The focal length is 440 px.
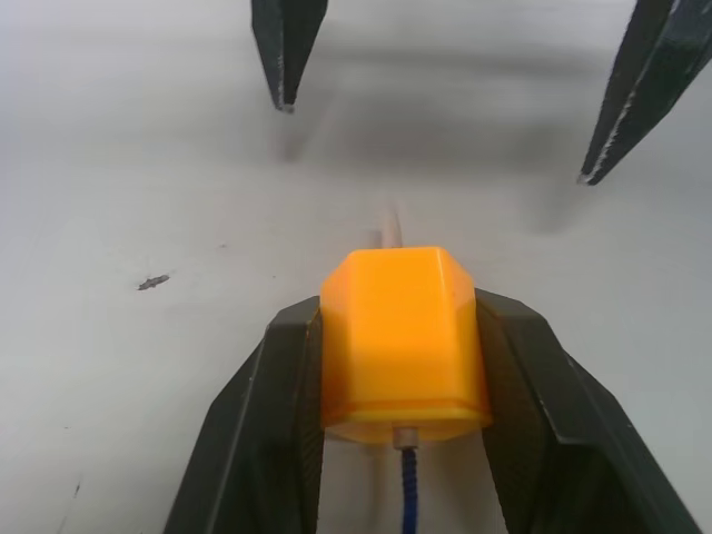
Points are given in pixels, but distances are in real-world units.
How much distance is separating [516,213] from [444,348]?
0.054 metres

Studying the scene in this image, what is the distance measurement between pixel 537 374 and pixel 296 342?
0.037 m

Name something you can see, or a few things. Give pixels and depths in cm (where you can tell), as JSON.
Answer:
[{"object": "lace", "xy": [408, 502]}, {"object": "yellow-orange block", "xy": [403, 339], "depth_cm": 7.6}]

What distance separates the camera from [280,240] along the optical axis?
113 mm

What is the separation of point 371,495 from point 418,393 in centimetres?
2.9

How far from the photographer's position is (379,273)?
8.5 cm

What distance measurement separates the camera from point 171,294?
0.107 meters

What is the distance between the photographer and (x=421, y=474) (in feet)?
0.282

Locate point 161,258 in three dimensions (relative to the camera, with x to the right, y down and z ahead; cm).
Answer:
(-5.0, -0.2, 11.2)

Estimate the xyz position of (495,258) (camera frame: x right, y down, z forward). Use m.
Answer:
(0.034, -0.002, 0.107)

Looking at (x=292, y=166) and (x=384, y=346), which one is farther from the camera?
(x=292, y=166)

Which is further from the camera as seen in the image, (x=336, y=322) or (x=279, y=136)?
(x=279, y=136)

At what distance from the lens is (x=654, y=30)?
85mm

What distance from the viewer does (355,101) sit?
0.431 feet

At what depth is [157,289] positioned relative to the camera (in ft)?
0.355

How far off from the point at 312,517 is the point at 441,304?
0.041 meters

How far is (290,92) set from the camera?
0.355ft
